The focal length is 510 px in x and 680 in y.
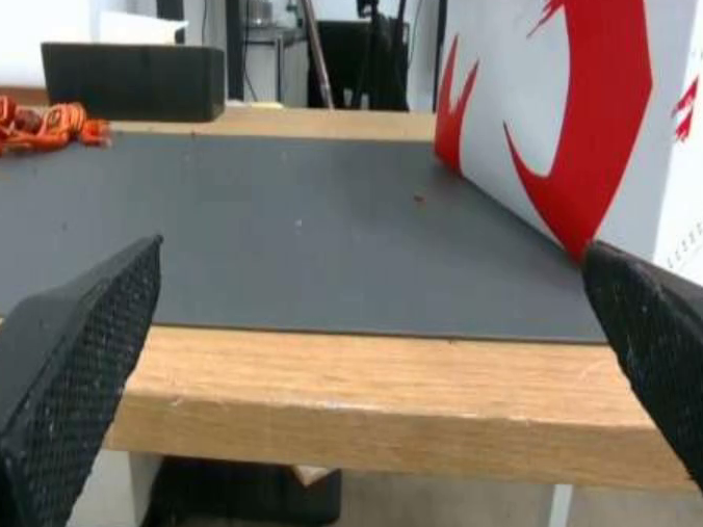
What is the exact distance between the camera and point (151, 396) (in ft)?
0.588

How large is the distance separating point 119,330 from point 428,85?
2.687 metres

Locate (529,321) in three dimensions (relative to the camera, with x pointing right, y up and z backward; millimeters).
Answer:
(81, -20, -236)

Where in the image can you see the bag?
(659, 61)

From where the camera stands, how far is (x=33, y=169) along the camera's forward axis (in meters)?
0.440

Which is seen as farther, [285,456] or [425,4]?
[425,4]

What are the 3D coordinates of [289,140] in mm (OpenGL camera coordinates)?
(-73, 107, -584)

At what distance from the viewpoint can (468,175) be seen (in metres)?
0.440

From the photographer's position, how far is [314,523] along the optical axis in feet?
3.897

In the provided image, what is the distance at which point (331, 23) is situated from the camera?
274.4cm

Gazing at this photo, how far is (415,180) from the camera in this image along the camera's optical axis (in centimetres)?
45.5

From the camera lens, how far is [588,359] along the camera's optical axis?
21.3 centimetres

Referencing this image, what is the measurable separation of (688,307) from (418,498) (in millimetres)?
1334

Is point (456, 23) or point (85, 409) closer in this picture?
point (85, 409)

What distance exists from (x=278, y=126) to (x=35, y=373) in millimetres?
618

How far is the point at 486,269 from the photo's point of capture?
28.9cm

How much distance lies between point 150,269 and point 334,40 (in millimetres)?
2823

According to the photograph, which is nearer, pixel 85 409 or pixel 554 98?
pixel 85 409
